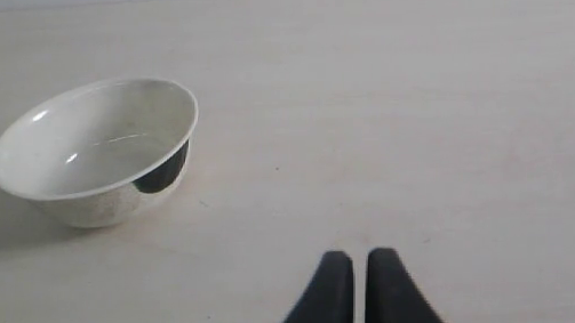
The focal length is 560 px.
Exercise: find the lateral displacement from the fingertips to the white bowl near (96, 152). [metres] Roughly is fine.

0.19 metres to the left

Estimate depth: the white bowl. [metres] Roughly is fine.

0.41 metres

